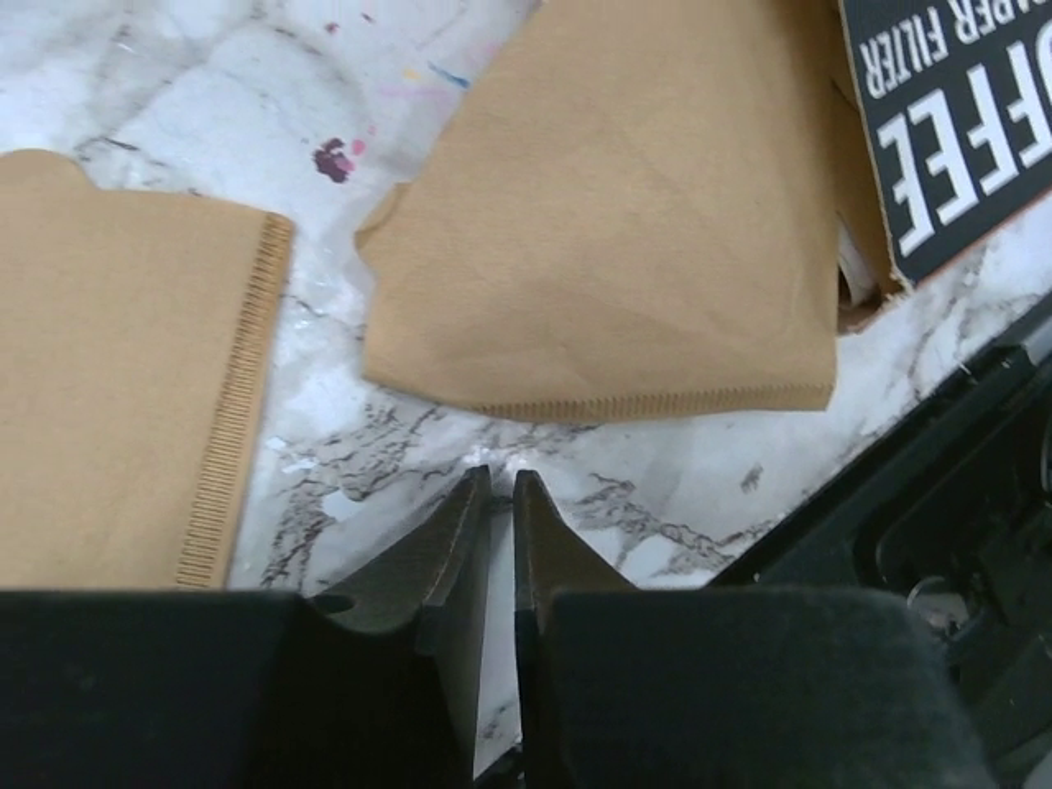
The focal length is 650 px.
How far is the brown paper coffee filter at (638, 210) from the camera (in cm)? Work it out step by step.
Real size ~ 10.0 cm
Edge pixels: (380, 210), (834, 210)
Apparent size = 834 - 380 = 454 px
Depth = focal length * real size / apparent size = 650 * 10.0 / 454 = 14.3 cm
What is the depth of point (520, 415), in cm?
15.3
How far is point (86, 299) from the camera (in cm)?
12.5
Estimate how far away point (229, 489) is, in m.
0.134
